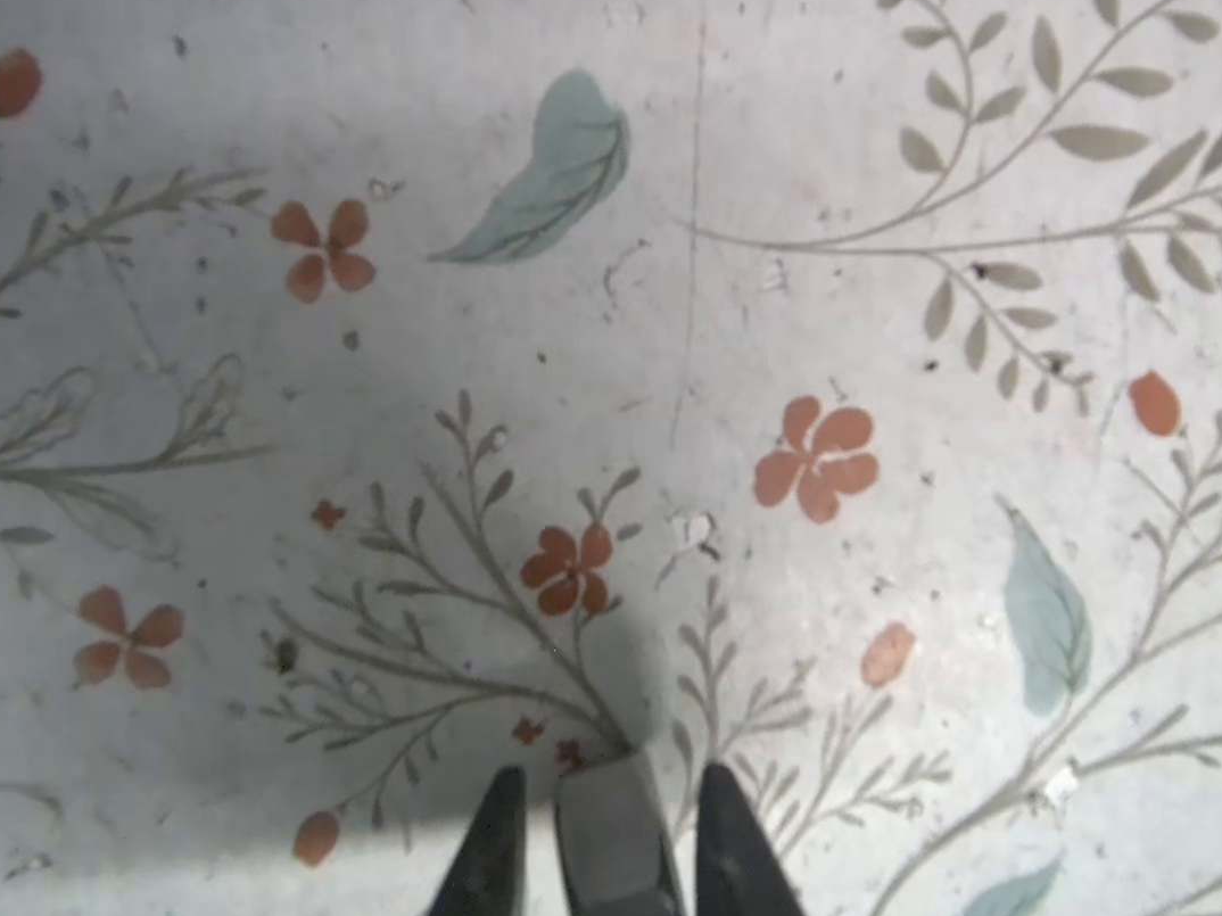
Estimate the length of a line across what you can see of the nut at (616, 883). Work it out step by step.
Actual size ~ 1.2 cm
Edges: (566, 895), (675, 869)
Apparent size = sqrt((675 - 566)**2 + (895 - 869)**2) = 112 px
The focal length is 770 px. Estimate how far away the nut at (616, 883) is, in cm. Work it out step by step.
Distance = focal length * actual size / apparent size = 770 * 1.2 / 112 = 8.2 cm
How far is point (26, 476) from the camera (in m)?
0.095
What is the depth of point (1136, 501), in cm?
10.8
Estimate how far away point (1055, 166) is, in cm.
10.0
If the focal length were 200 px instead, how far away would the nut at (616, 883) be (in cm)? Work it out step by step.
Distance = focal length * actual size / apparent size = 200 * 1.2 / 112 = 2.1 cm
